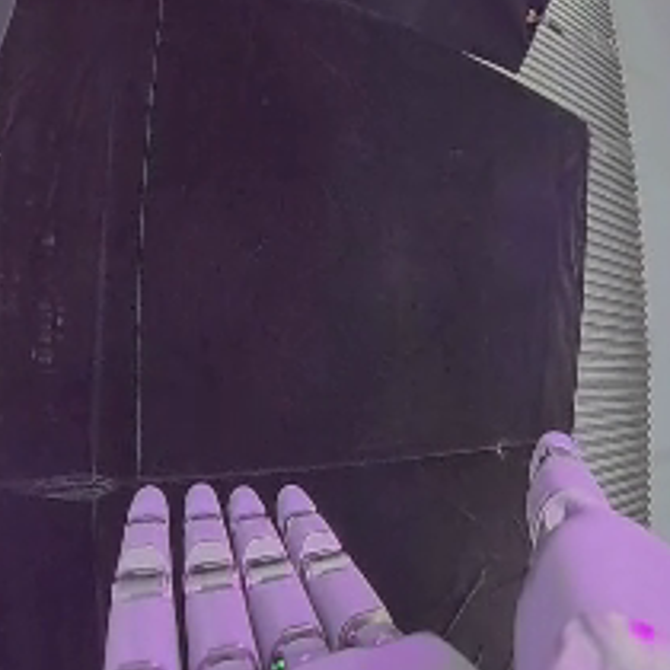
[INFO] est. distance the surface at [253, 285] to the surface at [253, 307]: 32 mm
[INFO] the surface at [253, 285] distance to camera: 782 mm
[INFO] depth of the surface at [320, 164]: 829 mm
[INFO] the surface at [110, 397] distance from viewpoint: 690 mm
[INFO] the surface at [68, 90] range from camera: 677 mm
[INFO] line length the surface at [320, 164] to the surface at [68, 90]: 489 mm
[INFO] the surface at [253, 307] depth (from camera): 780 mm
